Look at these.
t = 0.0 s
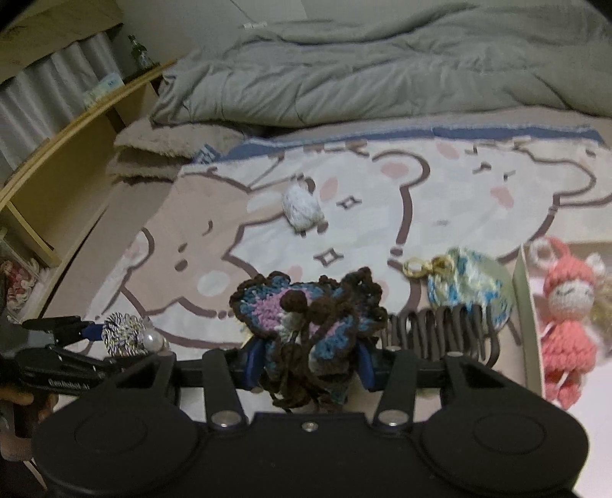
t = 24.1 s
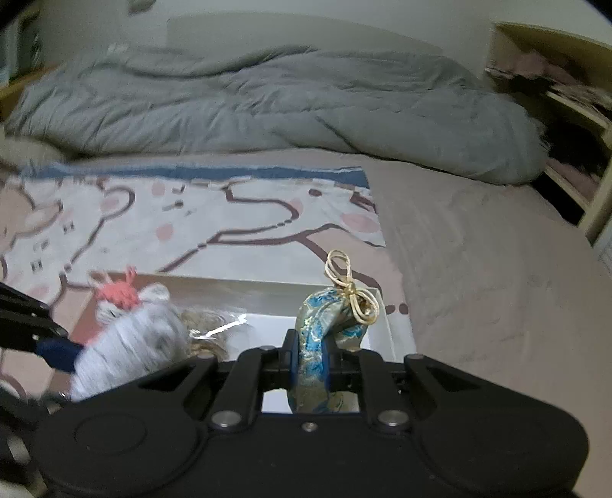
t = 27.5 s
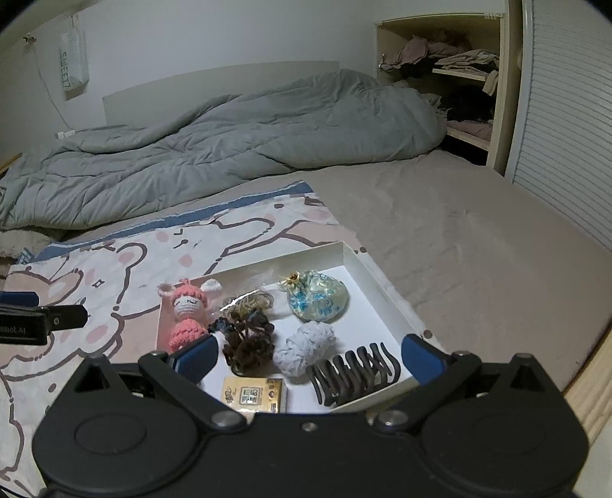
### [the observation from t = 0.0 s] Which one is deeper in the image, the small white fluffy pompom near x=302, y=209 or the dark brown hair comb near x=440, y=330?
the small white fluffy pompom

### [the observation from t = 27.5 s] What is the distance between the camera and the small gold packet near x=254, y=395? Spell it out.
twenty-nine centimetres

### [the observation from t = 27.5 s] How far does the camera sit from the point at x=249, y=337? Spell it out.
thirty-three centimetres

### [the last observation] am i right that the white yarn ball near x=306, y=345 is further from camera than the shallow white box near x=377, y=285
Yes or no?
no

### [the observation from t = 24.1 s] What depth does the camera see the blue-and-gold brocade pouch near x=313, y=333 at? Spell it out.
twelve centimetres

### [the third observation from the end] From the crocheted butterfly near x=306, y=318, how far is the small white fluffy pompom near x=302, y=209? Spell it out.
twenty-six centimetres

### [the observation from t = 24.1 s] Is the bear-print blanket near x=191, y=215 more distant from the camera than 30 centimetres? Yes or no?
yes

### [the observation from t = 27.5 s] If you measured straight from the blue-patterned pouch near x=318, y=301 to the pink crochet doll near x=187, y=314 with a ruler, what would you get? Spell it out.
nineteen centimetres

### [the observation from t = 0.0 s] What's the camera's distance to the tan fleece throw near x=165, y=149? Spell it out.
sixty-four centimetres

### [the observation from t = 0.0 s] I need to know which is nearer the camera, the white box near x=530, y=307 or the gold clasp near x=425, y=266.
the white box

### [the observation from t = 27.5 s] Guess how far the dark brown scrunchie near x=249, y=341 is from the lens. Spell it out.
thirty-two centimetres

